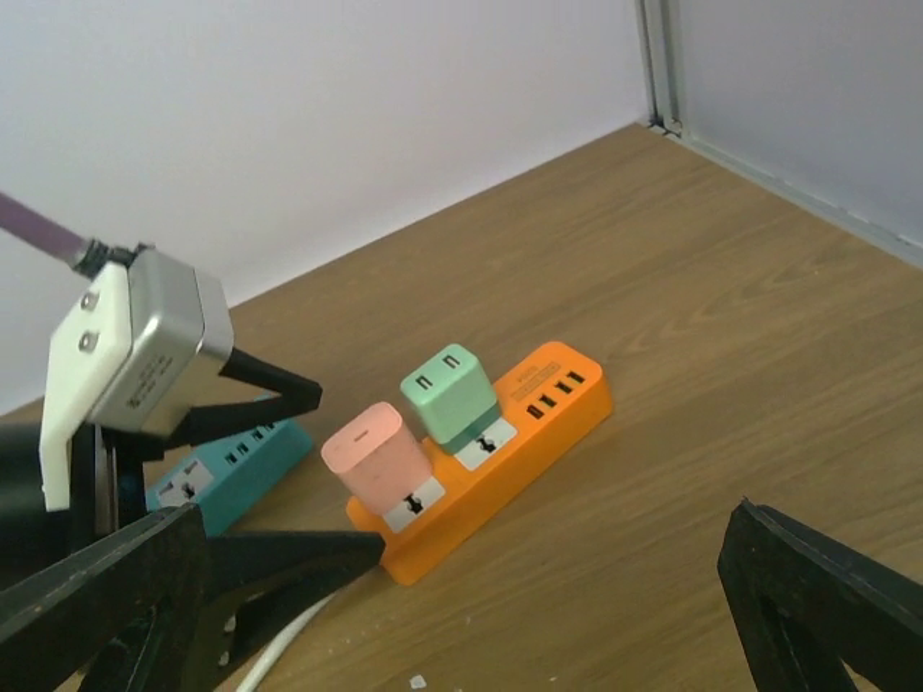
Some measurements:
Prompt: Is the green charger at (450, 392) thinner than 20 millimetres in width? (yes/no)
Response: no

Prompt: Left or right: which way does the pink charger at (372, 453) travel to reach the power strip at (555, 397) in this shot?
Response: right

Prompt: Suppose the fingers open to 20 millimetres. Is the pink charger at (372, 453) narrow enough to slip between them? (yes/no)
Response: no

